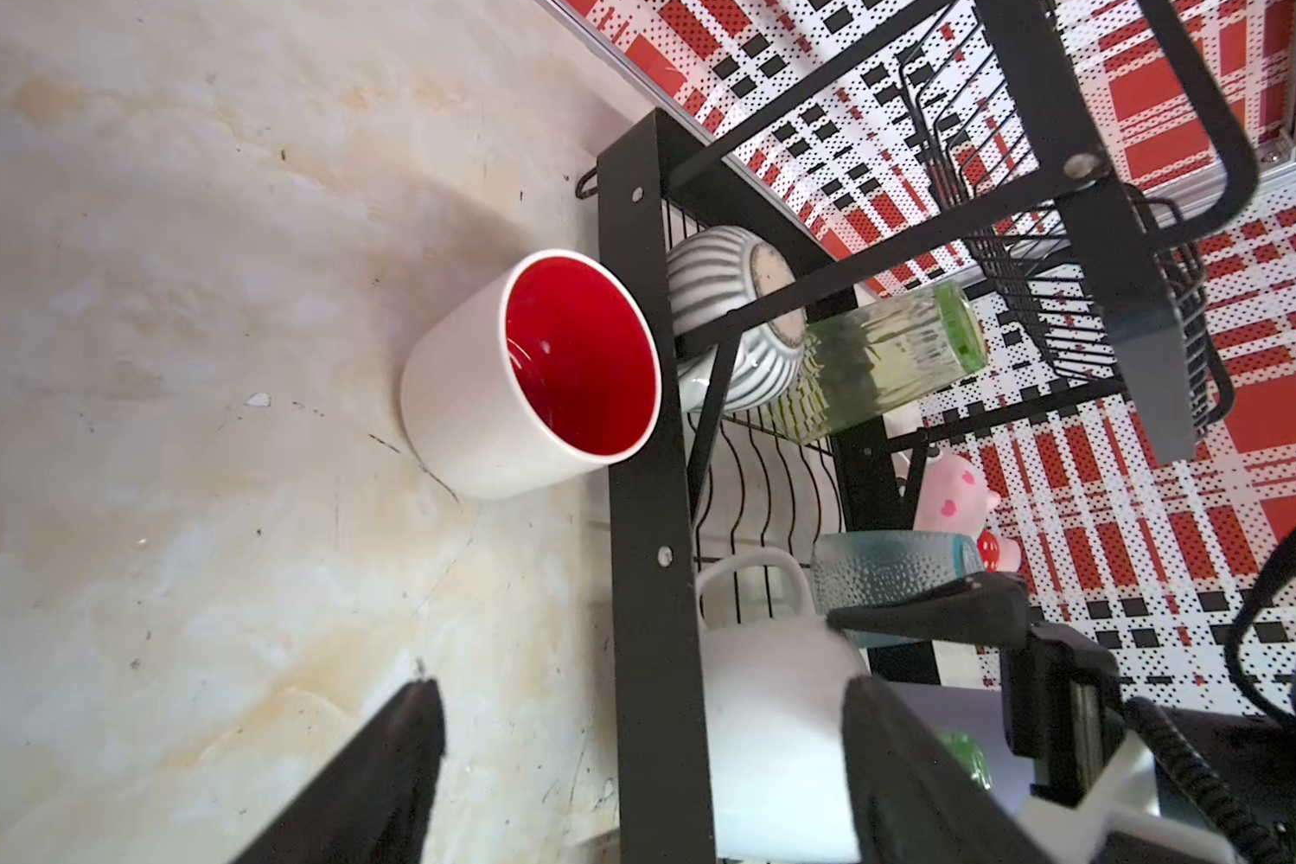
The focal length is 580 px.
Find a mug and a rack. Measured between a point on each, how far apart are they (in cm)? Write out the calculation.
Mug: pixel (570, 373), depth: about 28.8 cm
Rack: pixel (1082, 250), depth: about 18.7 cm
Difference in the image plane: about 18.0 cm
Depth difference = 28.8 - 18.7 = 10.1 cm
Distance = sqrt(difference in the image plane^2 + depth difference^2) = sqrt(18.0^2 + 10.1^2) = 20.6 cm
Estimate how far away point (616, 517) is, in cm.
28.6
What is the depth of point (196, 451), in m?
0.19
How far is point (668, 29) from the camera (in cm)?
52.3
